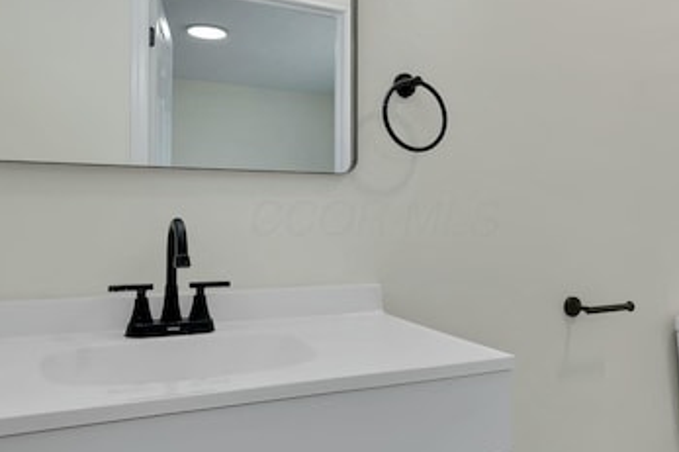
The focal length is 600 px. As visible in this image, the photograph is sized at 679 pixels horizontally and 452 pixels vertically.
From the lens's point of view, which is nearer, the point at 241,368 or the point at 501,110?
the point at 241,368

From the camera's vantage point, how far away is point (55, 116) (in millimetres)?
1173

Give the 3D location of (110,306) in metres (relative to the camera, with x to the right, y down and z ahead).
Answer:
(-0.44, 0.15, 1.19)

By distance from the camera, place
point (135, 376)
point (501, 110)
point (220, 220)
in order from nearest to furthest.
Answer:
point (135, 376)
point (220, 220)
point (501, 110)

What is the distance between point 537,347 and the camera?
1566mm

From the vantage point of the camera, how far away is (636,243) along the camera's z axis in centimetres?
171

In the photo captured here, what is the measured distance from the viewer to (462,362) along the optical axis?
913mm

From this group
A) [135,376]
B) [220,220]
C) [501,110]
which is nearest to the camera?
[135,376]

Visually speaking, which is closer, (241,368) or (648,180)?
(241,368)

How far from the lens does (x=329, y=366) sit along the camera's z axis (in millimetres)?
901

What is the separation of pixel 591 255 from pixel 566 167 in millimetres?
261

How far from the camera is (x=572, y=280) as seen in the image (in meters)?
1.61

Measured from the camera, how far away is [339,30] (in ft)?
4.48

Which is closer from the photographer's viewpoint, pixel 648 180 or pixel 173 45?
pixel 173 45

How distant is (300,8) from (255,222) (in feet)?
1.61

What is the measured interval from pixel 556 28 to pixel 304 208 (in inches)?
34.4

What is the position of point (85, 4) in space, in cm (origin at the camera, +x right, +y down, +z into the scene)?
(-49, -43, 119)

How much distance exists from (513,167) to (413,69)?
0.37 meters

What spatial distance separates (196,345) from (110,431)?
1.29 ft

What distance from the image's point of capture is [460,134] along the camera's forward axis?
1.48 m

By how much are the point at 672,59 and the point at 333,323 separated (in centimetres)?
134

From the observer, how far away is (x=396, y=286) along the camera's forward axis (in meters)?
1.42

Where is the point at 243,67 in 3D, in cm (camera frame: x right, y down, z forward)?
(-21, -35, 132)
